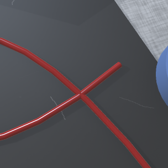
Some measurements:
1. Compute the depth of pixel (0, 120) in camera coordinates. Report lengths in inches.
Somewhere near 7.3 in.
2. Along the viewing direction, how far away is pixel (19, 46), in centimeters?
Close to 19.9 cm.
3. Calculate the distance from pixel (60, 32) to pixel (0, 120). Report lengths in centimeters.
Looks like 7.5 cm.
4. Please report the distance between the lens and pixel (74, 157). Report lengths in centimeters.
I'd say 18.2 cm.
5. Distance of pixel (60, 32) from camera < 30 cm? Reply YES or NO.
YES
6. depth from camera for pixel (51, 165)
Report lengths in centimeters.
Pixel (51, 165) sits about 17.9 cm away.
